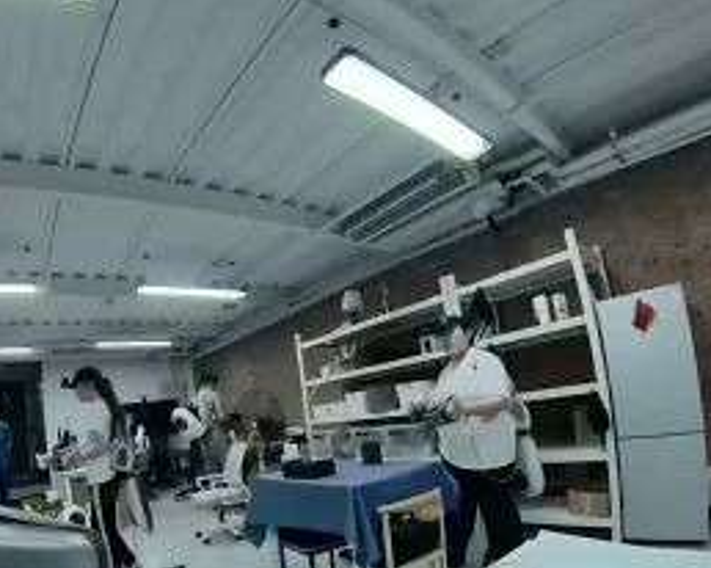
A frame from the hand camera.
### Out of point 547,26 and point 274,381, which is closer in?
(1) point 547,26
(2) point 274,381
1

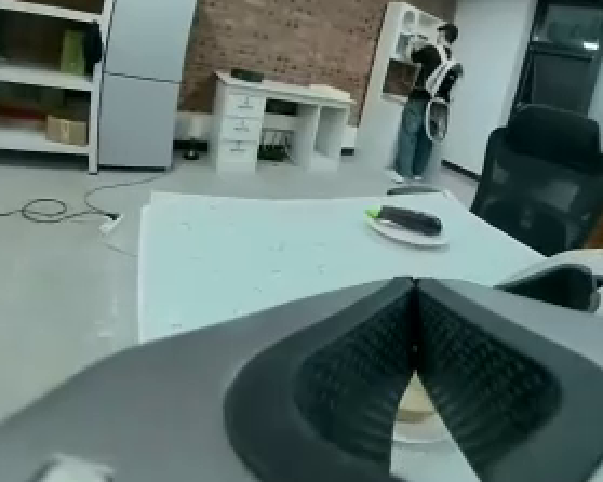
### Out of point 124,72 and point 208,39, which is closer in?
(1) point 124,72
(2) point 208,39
1

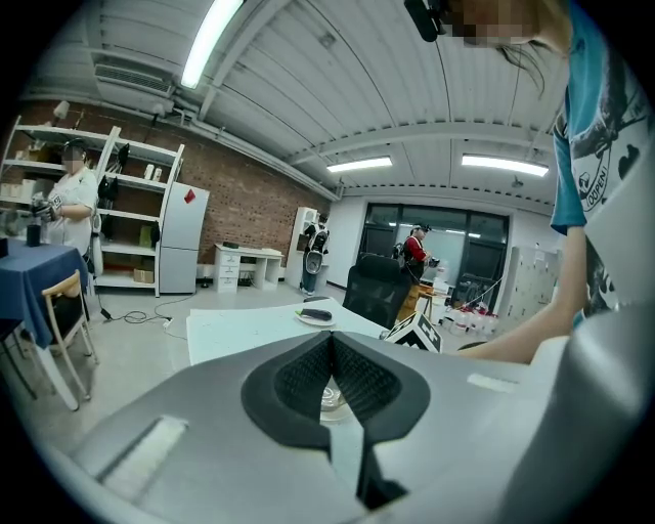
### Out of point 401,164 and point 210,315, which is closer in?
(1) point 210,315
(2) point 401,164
1

